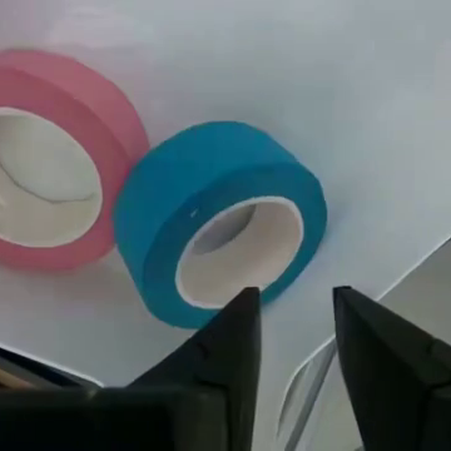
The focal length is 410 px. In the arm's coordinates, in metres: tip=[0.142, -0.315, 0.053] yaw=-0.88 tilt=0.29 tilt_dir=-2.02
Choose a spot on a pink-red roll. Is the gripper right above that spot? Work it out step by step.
Pink-red roll: at (35, 82)
Where the gripper would land: (277, 235)
Error right in the image ≈ -0.062 m
Error up in the image ≈ 0.052 m
Image right, in the arm's axes = (cos(yaw), sin(yaw)) = (cos(-0.88), sin(-0.88)) = (0.637, -0.771)
Image up, in the arm's axes = (-sin(yaw), cos(yaw)) = (0.771, 0.637)
Move = error right * image right + error up * image up = -0.062 * (0.637, -0.771) + 0.052 * (0.771, 0.637) = (0.001, 0.081) m
Target = tip + move = (0.142, -0.315) + (0.001, 0.081) = (0.143, -0.234) m
Distance to move = sqrt(0.001^2 + 0.081^2) = 0.081 m
Lined up (within 0.02 m)? 0.081 >= 0.02, so no
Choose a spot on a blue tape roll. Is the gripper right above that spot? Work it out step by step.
Blue tape roll: at (219, 169)
Where the gripper would land: (277, 235)
Error right in the image ≈ -0.018 m
Error up in the image ≈ 0.032 m
Image right, in the arm's axes = (cos(yaw), sin(yaw)) = (cos(-0.88), sin(-0.88)) = (0.637, -0.771)
Image up, in the arm's axes = (-sin(yaw), cos(yaw)) = (0.771, 0.637)
Move = error right * image right + error up * image up = -0.018 * (0.637, -0.771) + 0.032 * (0.771, 0.637) = (0.013, 0.034) m
Target = tip + move = (0.142, -0.315) + (0.013, 0.034) = (0.155, -0.281) m
Distance to move = sqrt(0.013^2 + 0.034^2) = 0.036 m
Lined up (within 0.02 m)? 0.036 >= 0.02, so no
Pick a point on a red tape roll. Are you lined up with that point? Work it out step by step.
Red tape roll: at (24, 142)
Where the gripper would land: (277, 235)
Error right in the image ≈ -0.072 m
Error up in the image ≈ 0.034 m
Image right, in the arm's axes = (cos(yaw), sin(yaw)) = (cos(-0.88), sin(-0.88)) = (0.637, -0.771)
Image up, in the arm's axes = (-sin(yaw), cos(yaw)) = (0.771, 0.637)
Move = error right * image right + error up * image up = -0.072 * (0.637, -0.771) + 0.034 * (0.771, 0.637) = (-0.020, 0.077) m
Target = tip + move = (0.142, -0.315) + (-0.020, 0.077) = (0.122, -0.238) m
Distance to move = sqrt((-0.020)^2 + 0.077^2) = 0.080 m
Lined up (within 0.02 m)? 0.080 >= 0.02, so no
